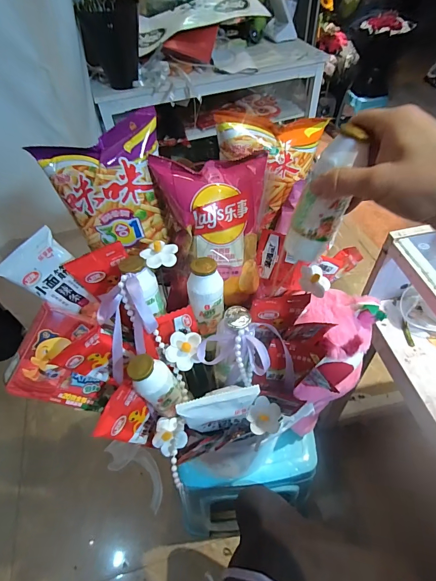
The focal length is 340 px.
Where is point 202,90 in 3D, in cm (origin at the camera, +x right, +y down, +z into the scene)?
(-4.8, -63.6, 105.4)

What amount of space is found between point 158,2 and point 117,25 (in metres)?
0.65

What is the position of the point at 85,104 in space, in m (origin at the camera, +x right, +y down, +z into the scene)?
(-0.371, -0.522, 0.934)

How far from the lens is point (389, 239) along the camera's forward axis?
0.53 meters

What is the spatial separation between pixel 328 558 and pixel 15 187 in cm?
99.9

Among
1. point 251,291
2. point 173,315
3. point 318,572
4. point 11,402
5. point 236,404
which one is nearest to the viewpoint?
point 236,404

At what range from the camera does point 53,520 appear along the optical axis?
96.3 centimetres

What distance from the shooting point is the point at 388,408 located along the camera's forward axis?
104.0 cm

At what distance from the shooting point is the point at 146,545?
3.066 ft

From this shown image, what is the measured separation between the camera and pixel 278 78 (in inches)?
43.77

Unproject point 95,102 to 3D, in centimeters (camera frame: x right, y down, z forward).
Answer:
(-37.0, -56.9, 100.1)

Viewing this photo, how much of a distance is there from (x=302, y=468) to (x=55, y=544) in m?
0.76

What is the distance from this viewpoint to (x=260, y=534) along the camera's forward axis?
1.630ft

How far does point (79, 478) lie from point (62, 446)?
120mm

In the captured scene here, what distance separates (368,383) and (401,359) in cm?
62.8

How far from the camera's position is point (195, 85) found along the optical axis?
1038 millimetres

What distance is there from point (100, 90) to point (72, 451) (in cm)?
113.6

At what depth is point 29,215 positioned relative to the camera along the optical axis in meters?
0.91

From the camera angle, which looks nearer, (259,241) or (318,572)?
(259,241)

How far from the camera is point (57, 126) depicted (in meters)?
0.80

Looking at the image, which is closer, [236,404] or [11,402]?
[236,404]

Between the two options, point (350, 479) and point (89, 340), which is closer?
point (89, 340)

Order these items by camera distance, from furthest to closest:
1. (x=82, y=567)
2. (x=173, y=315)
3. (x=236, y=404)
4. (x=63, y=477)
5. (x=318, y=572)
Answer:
1. (x=63, y=477)
2. (x=82, y=567)
3. (x=318, y=572)
4. (x=173, y=315)
5. (x=236, y=404)
